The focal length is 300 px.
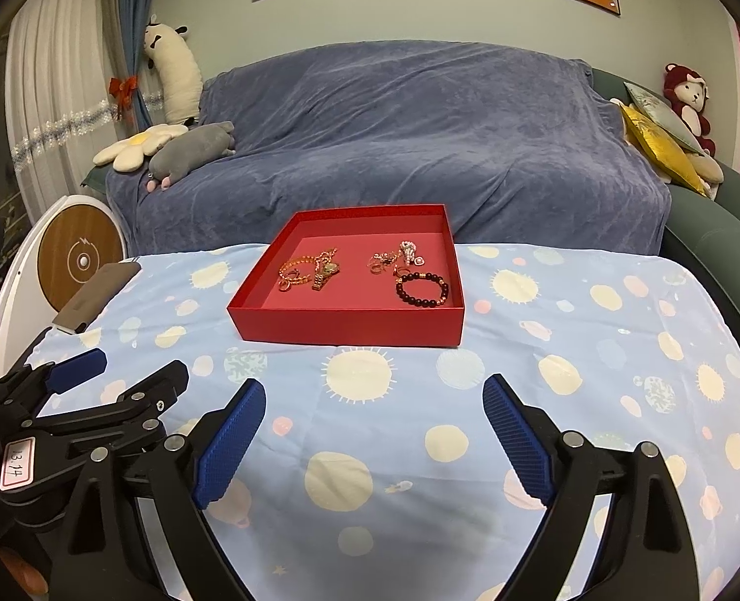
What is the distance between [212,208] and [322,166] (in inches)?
15.96

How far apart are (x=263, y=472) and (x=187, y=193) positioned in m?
1.050

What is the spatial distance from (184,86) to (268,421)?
1.956 m

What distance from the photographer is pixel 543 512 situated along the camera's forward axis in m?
0.155

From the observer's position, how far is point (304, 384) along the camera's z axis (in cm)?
27.3

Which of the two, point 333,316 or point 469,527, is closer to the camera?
point 469,527

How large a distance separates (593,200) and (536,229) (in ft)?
0.759

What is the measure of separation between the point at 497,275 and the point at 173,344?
1.397 ft

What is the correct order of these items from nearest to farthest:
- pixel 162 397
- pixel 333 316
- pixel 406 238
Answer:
pixel 162 397, pixel 333 316, pixel 406 238

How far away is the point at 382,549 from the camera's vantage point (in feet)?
0.509

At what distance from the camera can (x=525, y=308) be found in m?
0.321

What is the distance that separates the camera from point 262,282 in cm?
37.3

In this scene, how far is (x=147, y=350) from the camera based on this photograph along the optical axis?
1.026ft

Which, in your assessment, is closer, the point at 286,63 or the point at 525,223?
the point at 525,223

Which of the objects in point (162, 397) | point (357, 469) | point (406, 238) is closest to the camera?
point (162, 397)

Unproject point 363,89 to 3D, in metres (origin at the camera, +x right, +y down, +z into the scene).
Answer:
(-0.026, -0.858, 1.018)

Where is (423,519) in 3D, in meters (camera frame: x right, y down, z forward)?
(0.038, 0.154, 0.171)

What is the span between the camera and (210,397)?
10.38 inches

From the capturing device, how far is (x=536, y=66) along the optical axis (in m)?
0.944

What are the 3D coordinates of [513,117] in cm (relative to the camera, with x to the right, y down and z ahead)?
(57.9, -73.3, 95.6)

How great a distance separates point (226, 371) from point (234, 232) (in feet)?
2.542

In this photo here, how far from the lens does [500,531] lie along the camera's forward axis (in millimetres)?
152

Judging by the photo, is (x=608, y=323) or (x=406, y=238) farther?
(x=406, y=238)
